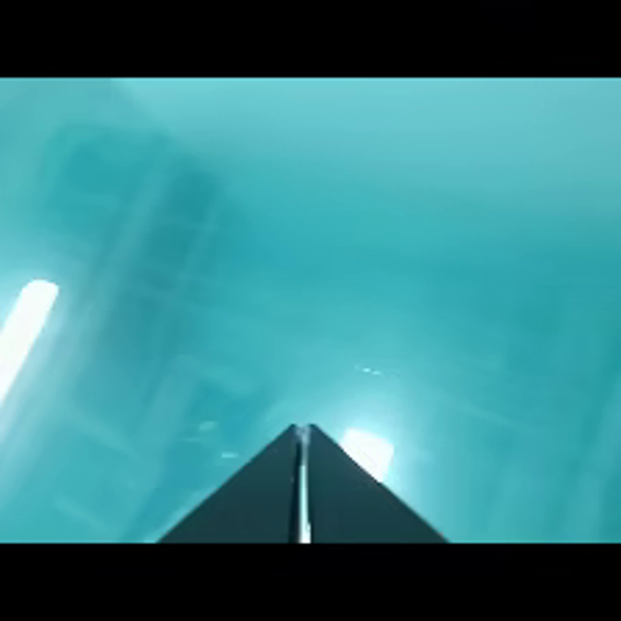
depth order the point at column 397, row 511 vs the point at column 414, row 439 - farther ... The point at column 414, row 439
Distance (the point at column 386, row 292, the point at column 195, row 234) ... 182 millimetres
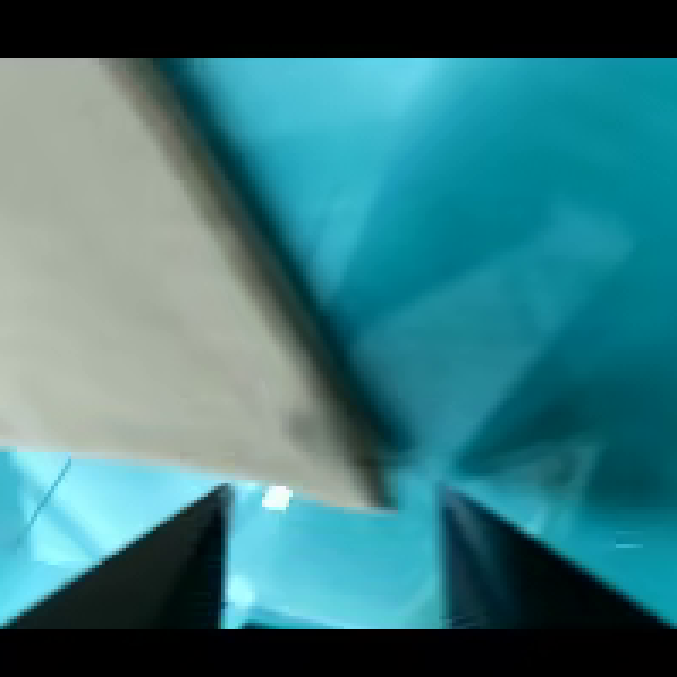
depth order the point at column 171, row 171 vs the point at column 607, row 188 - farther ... The point at column 171, row 171
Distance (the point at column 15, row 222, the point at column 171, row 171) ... 45 millimetres
